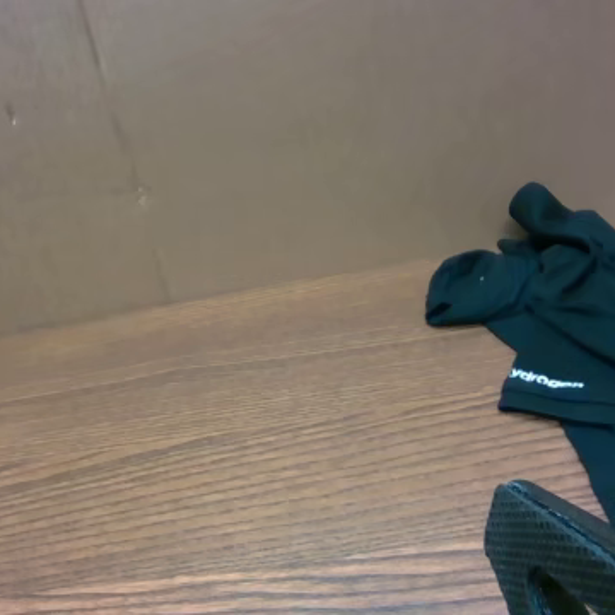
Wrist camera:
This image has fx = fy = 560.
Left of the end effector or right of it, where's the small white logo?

Right.

